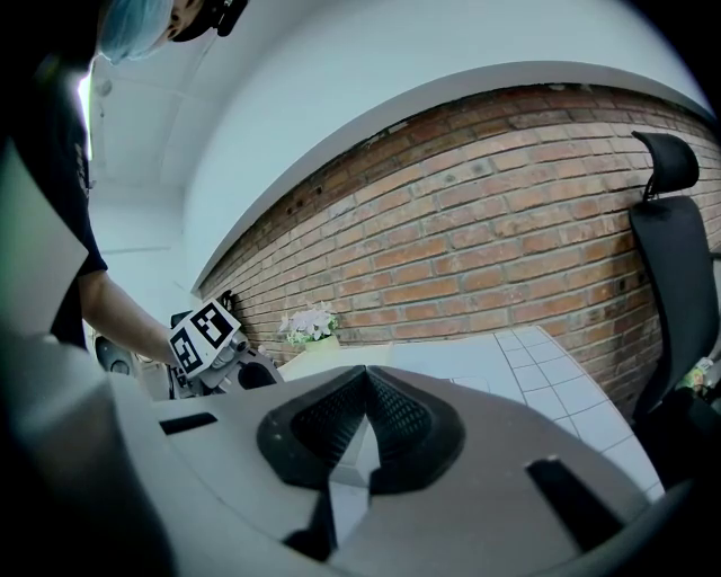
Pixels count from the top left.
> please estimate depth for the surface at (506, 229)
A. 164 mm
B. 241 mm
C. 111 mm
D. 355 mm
D
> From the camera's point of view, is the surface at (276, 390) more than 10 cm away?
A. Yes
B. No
B
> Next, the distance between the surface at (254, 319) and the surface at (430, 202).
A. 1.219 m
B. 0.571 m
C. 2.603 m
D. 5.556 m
A
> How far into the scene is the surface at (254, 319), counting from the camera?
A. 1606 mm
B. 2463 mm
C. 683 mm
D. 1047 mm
D
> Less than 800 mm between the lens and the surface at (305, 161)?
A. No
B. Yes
B
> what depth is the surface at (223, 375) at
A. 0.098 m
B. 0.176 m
B
